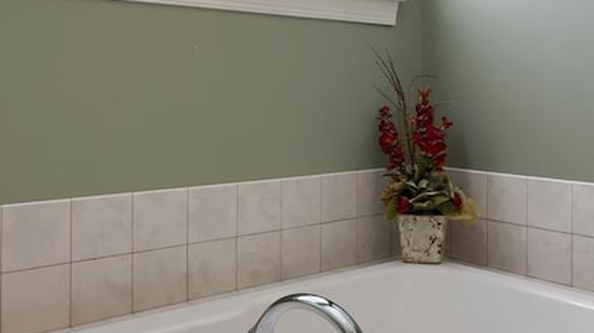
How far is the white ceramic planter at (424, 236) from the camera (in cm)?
226.8
